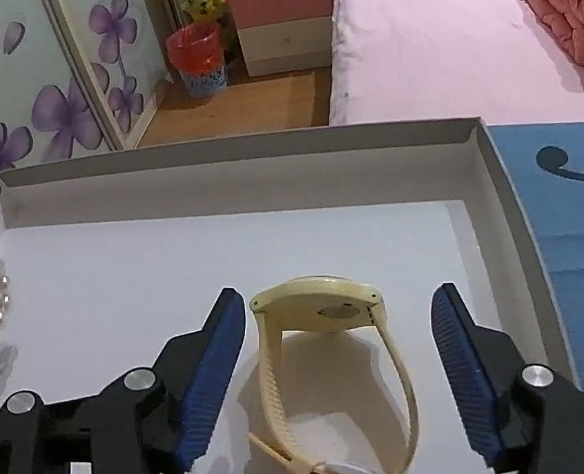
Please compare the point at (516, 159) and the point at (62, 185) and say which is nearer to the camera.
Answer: the point at (516, 159)
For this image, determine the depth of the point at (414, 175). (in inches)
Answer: 8.4 in
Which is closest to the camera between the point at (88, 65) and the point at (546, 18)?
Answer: the point at (546, 18)
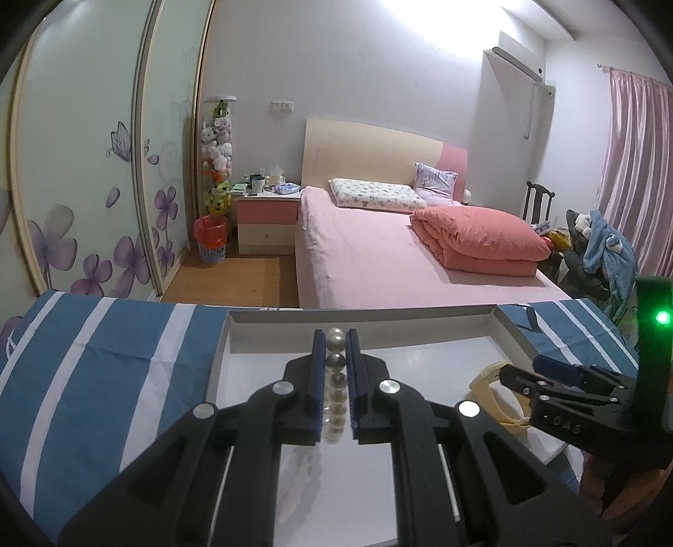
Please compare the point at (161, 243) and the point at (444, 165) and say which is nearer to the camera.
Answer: the point at (161, 243)
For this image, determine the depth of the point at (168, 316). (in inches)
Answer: 9.9 in
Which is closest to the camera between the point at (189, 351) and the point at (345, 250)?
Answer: the point at (189, 351)
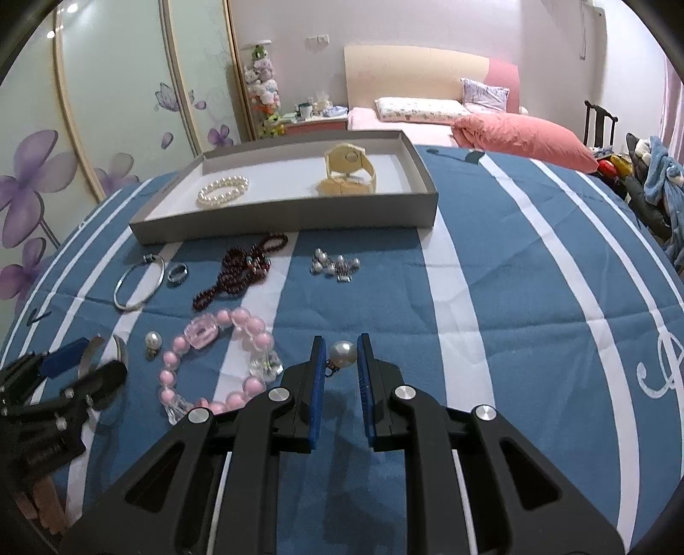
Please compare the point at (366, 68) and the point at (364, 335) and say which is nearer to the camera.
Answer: the point at (364, 335)
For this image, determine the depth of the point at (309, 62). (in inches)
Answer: 62.4 in
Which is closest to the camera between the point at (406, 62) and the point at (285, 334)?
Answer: the point at (285, 334)
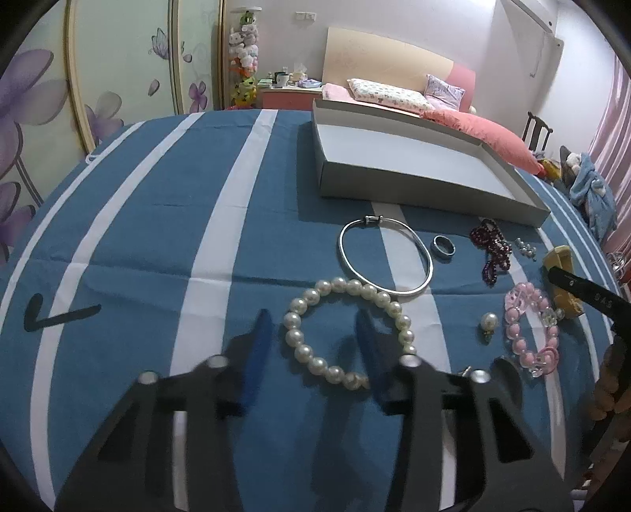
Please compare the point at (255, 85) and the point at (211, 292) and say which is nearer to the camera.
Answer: the point at (211, 292)
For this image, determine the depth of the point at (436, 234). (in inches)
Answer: 7.6 in
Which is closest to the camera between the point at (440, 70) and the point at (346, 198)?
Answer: the point at (346, 198)
